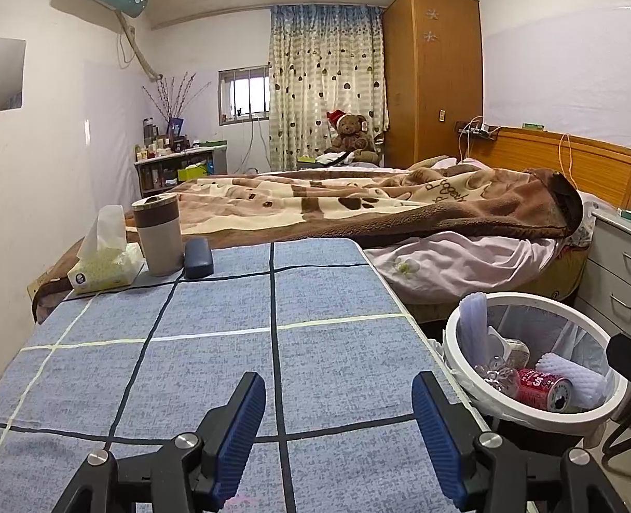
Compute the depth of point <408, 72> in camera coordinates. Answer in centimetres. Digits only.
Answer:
198
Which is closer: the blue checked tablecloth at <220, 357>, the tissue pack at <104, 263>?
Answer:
blue checked tablecloth
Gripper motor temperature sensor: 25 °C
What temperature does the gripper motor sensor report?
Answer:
The gripper motor sensor reports 25 °C.
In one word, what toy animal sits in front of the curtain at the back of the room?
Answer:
Bear
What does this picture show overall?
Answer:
A bedroom seen from behind two gripper jaws, with a cloth-covered table in front, a bed behind it and a trash bin to the right.
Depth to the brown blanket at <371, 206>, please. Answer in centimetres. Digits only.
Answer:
106
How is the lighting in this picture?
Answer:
Bright and fairly even
